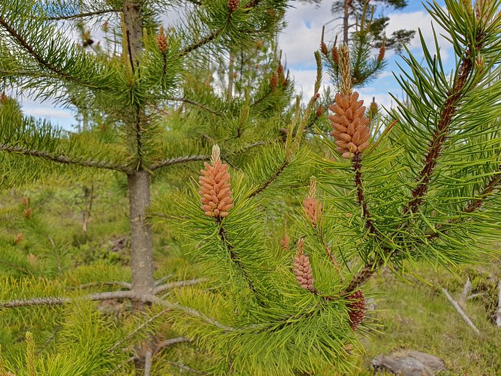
- How far from the camera would you say the pine cone located at 215,187 is?
- Roughly 250 millimetres
- does the camera sit more than 460 millimetres from the pine branch located at 442,127
Write 1 for yes and 0 for no.
- 0
- Roughly how far is the pine cone located at 215,187 from the pine branch located at 442,127 in the actual scene?
- Roughly 154 millimetres
- Using depth, how far is the spot at 427,92 from the spot at 434,156?
- Roughly 42 millimetres
- Find the real distance, not the image one, between the spot at 385,225 and the spot at 485,39.
- Roughly 131 millimetres
- Which lies at a shorter distance from the camera: the spot at 385,225 or the spot at 485,39?
- The spot at 485,39
- distance camera the spot at 427,92
- Roughly 217 millimetres
